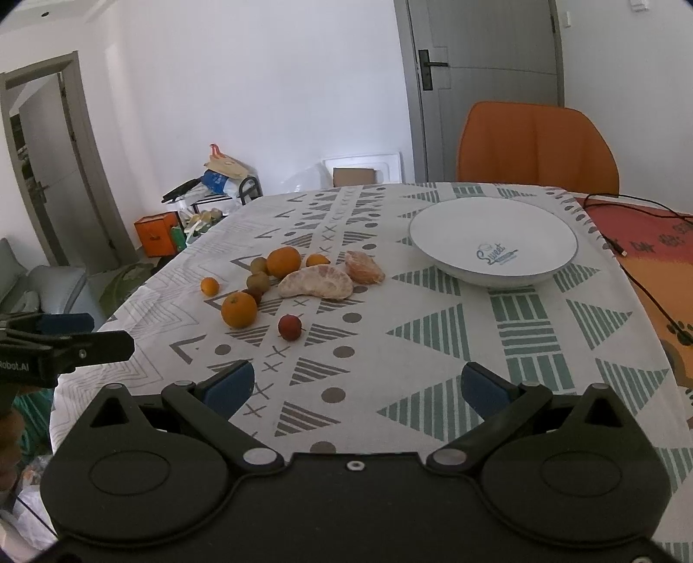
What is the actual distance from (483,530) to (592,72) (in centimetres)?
159.7

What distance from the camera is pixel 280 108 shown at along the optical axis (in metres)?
1.605

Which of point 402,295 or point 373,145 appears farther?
point 373,145

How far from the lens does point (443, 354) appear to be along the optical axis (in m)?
0.248

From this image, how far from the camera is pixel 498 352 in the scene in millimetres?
238

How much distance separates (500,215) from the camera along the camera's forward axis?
38.8 centimetres

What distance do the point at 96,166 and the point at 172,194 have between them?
902 millimetres

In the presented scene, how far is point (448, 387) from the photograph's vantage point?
0.220 m

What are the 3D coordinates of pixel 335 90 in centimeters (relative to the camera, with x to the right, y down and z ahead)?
(-11.8, -105.6, 149.5)

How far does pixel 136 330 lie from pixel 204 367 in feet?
0.526

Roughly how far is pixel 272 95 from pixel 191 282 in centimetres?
160.8

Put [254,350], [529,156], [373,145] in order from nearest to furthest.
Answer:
[254,350] → [529,156] → [373,145]

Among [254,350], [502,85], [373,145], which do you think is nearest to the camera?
[254,350]

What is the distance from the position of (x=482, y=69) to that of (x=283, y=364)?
1.655m

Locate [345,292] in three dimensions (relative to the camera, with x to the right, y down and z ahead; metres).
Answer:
(-0.012, 0.004, 0.328)

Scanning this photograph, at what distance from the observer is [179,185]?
2.016 meters

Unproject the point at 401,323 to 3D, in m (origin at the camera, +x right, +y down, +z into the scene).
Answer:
(0.039, 0.031, 0.287)

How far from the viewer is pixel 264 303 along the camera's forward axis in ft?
1.141

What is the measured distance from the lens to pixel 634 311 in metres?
0.229

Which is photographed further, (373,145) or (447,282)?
(373,145)

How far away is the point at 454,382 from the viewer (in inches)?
8.77

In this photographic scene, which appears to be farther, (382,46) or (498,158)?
(382,46)

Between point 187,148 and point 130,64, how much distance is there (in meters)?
0.965
